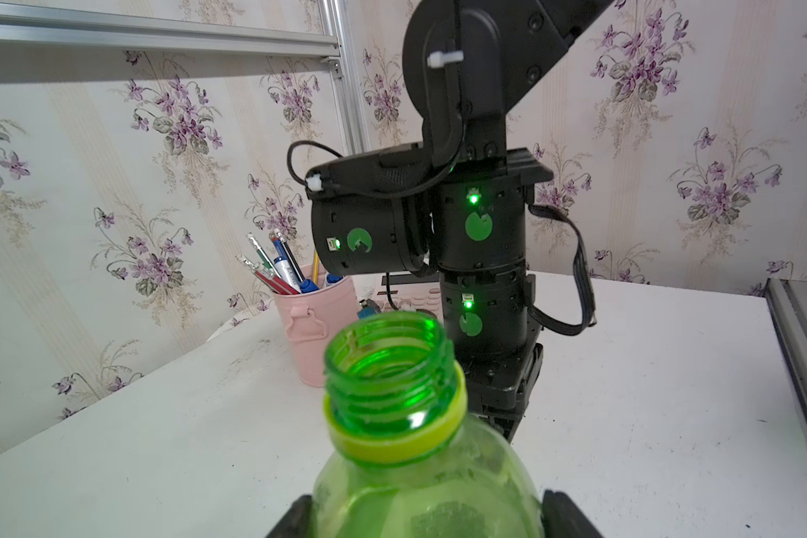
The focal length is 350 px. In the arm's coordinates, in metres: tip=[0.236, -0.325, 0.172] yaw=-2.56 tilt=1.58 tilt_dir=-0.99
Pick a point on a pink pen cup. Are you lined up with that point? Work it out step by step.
Pink pen cup: pixel (316, 313)
Going straight down, the gripper lands at: (435, 510)
Error right in the picture: about -0.133 m
Error up in the picture: about 0.274 m
Picture right, in the arm's axes = (cos(yaw), sin(yaw)) = (cos(-2.56), sin(-2.56)) = (-0.836, -0.549)
Picture up, in the arm's axes = (-sin(yaw), cos(yaw)) = (0.549, -0.836)
Move = error right * picture right + error up * picture up = -0.133 * (-0.836, -0.549) + 0.274 * (0.549, -0.836) = (0.262, -0.156) m
Target = tip + move = (0.236, -0.325) + (0.262, -0.156) = (0.498, -0.481) m
Length of the move = sqrt(0.262^2 + (-0.156)^2) = 0.305 m
Lined up (within 0.02 m)? 0.305 >= 0.02, so no
